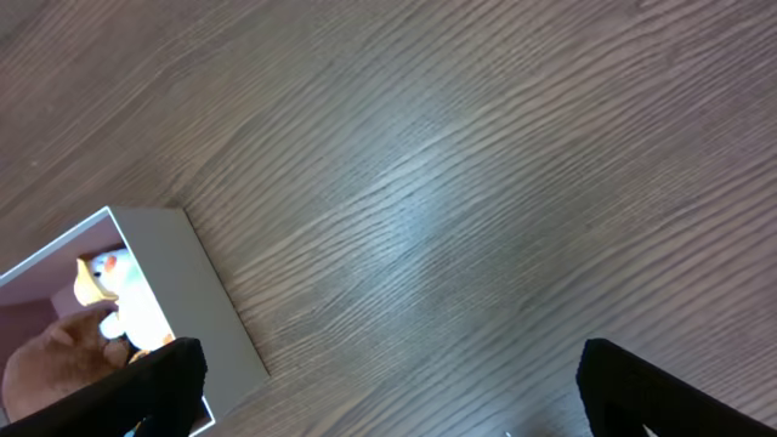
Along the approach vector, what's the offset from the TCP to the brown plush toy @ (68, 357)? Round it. About 0.19 metres
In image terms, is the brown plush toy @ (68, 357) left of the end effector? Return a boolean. True
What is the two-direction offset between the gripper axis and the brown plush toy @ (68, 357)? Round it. Left: 0.28 metres, down: 0.18 metres
